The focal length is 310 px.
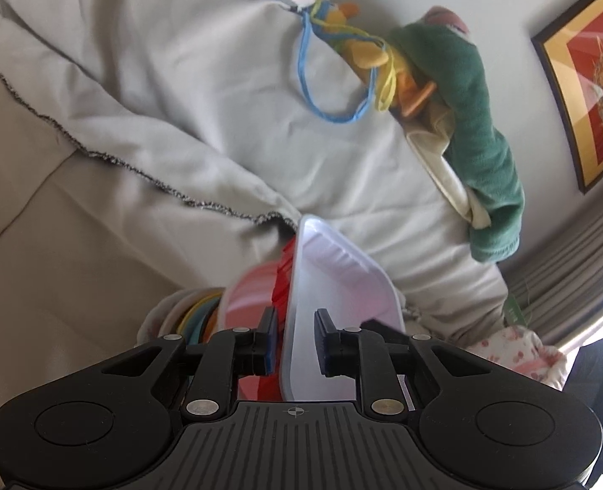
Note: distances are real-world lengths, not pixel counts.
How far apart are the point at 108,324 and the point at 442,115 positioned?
606 mm

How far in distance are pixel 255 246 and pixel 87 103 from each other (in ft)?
1.102

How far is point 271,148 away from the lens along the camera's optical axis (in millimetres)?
509

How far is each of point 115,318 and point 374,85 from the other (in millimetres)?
497

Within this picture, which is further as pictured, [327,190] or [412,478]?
[327,190]

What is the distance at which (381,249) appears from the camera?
675 mm

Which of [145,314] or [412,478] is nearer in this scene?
[412,478]

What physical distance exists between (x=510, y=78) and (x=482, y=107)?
0.413m

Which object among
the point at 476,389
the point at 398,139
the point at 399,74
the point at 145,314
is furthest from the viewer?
the point at 398,139

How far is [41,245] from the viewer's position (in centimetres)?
22.5

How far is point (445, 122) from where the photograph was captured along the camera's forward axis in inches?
20.35

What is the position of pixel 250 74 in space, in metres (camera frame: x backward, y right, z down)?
(-0.430, -0.077, -0.263)

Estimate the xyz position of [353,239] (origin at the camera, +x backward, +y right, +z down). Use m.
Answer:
(-0.647, 0.108, -0.012)

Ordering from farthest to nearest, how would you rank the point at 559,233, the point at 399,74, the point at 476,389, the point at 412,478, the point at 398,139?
the point at 559,233, the point at 398,139, the point at 399,74, the point at 476,389, the point at 412,478

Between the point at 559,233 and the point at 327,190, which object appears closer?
the point at 327,190

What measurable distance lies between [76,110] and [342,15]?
503 mm

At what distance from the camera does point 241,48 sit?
0.401 meters

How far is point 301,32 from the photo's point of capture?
0.407 meters

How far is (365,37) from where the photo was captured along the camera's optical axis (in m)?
0.443

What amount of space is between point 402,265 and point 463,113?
1.233 ft

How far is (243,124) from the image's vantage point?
1.566 ft

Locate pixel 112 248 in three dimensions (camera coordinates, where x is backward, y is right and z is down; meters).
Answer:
(-0.282, -0.195, 0.004)

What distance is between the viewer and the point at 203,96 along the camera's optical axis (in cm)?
42.9
